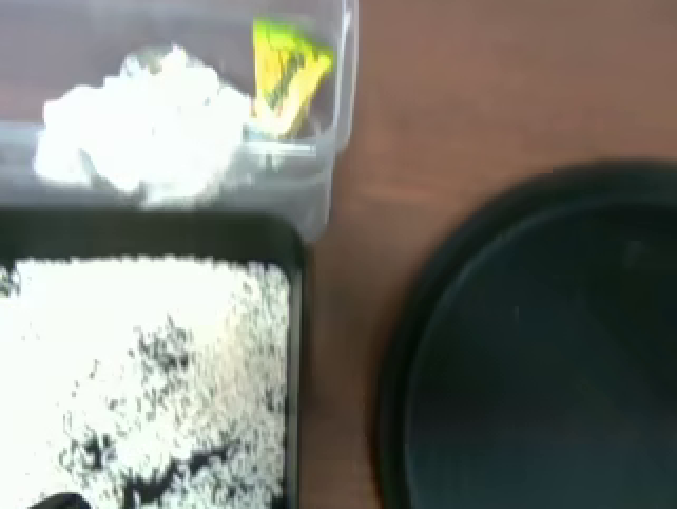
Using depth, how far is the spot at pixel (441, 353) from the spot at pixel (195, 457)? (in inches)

5.4

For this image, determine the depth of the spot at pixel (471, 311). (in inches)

15.2

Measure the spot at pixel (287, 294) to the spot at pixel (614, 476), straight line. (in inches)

7.9

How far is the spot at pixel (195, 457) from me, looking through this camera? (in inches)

13.5

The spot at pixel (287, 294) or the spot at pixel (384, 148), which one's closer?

spot at pixel (287, 294)

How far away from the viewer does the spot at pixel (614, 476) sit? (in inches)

13.4

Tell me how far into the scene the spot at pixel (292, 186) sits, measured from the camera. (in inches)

14.0

